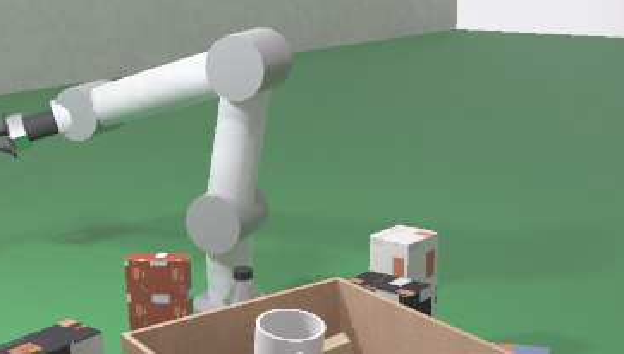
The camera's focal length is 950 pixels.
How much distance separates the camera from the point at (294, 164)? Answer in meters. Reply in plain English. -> The camera depth at the point at (294, 164) is 2.77 metres.
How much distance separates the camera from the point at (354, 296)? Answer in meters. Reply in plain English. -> The camera depth at the point at (354, 296) is 1.15 metres.
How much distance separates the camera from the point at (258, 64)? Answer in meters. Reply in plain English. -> The camera depth at the point at (258, 64) is 1.44 metres.
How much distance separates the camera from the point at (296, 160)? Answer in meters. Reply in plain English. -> The camera depth at the point at (296, 160) is 2.81 metres.
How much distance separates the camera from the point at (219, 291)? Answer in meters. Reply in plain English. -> The camera depth at the point at (219, 291) is 1.58 metres.
